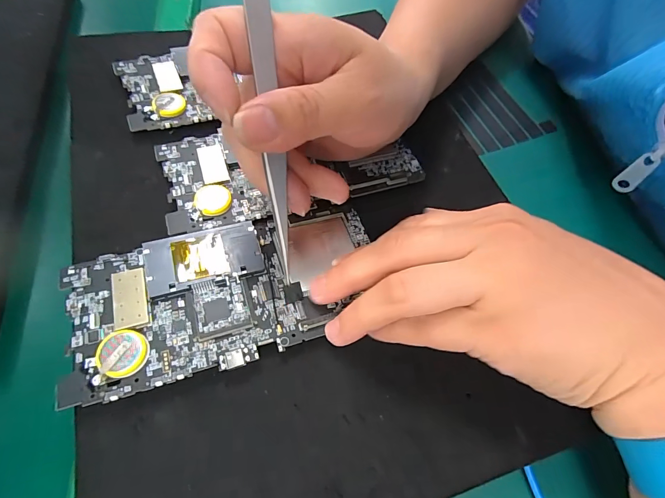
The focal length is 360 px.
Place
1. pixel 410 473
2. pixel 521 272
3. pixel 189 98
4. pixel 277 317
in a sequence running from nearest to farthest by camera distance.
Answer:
pixel 521 272 < pixel 410 473 < pixel 277 317 < pixel 189 98

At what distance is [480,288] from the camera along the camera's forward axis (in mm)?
133

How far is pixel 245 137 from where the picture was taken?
5.52 inches

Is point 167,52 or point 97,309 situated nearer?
point 97,309

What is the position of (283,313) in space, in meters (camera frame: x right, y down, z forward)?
(-0.025, 0.032, 0.180)

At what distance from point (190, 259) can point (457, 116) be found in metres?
0.213

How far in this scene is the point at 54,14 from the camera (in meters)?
0.288

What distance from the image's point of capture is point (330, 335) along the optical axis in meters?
0.172

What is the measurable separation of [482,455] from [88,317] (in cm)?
18.5

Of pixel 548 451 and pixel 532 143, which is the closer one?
pixel 548 451

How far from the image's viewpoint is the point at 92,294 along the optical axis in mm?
172

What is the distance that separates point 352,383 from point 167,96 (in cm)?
21.1

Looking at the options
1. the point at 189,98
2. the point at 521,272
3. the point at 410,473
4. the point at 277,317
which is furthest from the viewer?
the point at 189,98

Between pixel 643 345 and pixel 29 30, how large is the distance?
0.430 metres

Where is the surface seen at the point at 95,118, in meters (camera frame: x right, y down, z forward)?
(-0.152, -0.084, 0.231)

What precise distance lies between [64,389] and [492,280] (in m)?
0.178

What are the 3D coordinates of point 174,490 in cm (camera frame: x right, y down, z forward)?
(-6.4, 9.9, 14.7)

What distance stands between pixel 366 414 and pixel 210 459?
0.070 metres

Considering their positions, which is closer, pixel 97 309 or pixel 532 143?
pixel 97 309

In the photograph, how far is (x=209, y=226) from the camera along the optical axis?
0.197 meters

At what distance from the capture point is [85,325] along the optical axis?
0.539ft

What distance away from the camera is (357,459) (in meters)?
0.154

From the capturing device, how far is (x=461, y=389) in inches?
6.58
